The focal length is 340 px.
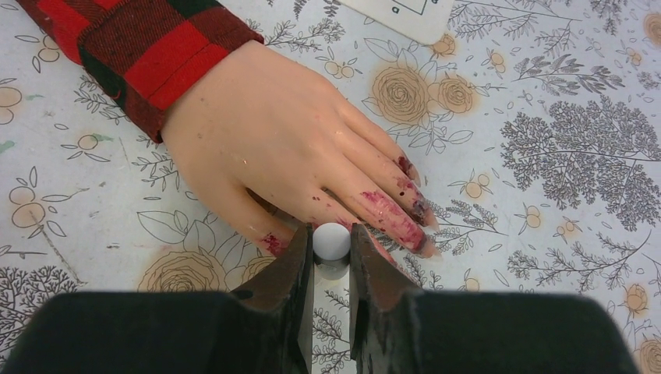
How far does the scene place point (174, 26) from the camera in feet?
0.463

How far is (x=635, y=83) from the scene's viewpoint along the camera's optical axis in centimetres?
28.1

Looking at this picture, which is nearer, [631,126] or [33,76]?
[33,76]

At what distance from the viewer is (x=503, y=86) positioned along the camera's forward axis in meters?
0.244

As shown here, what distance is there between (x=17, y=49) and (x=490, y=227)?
282mm

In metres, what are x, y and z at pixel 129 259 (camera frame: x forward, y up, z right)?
(0.161, -0.033, -0.099)

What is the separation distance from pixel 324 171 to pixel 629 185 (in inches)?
9.72

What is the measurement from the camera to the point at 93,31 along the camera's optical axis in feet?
0.429

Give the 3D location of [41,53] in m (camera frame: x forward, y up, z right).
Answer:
(0.173, 0.071, -0.151)

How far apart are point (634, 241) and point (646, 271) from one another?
2.2 centimetres

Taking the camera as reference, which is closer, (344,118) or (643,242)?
(344,118)

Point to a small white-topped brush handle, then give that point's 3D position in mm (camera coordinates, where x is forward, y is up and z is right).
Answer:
(330, 245), at (129, -21, -1)

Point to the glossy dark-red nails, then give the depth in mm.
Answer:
[418,210], 189 mm

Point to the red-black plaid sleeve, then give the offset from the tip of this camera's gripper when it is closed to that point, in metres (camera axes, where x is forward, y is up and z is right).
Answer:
(148, 46), offset (-0.013, 0.077, -0.075)

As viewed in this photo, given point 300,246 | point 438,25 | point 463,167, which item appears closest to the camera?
point 300,246

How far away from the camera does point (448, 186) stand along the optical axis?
8.43 inches

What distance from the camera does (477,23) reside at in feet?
0.828

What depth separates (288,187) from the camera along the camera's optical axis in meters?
0.154

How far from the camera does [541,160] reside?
0.779ft

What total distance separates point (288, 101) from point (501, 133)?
15.9 centimetres
